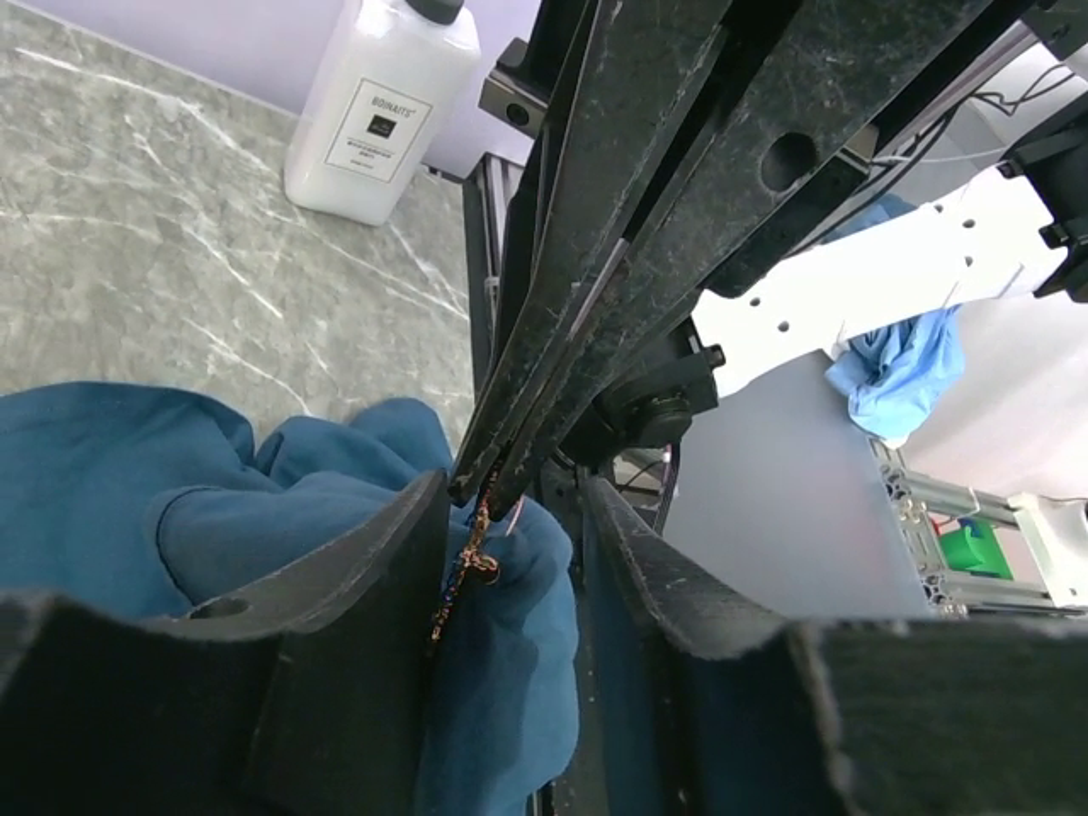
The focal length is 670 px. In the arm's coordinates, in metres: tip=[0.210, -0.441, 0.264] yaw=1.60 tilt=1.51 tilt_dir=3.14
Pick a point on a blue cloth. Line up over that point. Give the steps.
Blue cloth: at (130, 458)
Spot straight below the gripper: (268, 694)
Error right in the image ≈ -0.095 m
Error up in the image ≈ 0.096 m
Image right, in the arm's axes = (cos(yaw), sin(yaw)) = (cos(1.60), sin(1.60)) = (-0.029, 1.000)
Image up, in the arm's axes = (-sin(yaw), cos(yaw)) = (-1.000, -0.029)
Move = error right × image right + error up × image up = -0.095 × (-0.029, 1.000) + 0.096 × (-1.000, -0.029) = (-0.093, -0.098) m
Target = tip + move = (0.210, -0.441) + (-0.093, -0.098) = (0.117, -0.539) m
Length of the move = √((-0.093)² + (-0.098)²) = 0.135 m
Already lined up (within 0.02 m)? 0.135 ≥ 0.02, so no
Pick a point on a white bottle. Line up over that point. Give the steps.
White bottle: at (398, 63)
Spot straight below the gripper: (268, 694)
Error right in the image ≈ -0.039 m, ignoring height (the point only appears right of the landing spot because of the viewpoint)
Error up in the image ≈ 0.314 m
Image right, in the arm's axes = (cos(yaw), sin(yaw)) = (cos(1.60), sin(1.60)) = (-0.029, 1.000)
Image up, in the arm's axes = (-sin(yaw), cos(yaw)) = (-1.000, -0.029)
Move = error right × image right + error up × image up = -0.039 × (-0.029, 1.000) + 0.314 × (-1.000, -0.029) = (-0.313, -0.048) m
Target = tip + move = (0.210, -0.441) + (-0.313, -0.048) = (-0.103, -0.489) m
Length of the move = √((-0.313)² + (-0.048)²) = 0.317 m
Already lined up (within 0.02 m)? 0.317 ≥ 0.02, so no
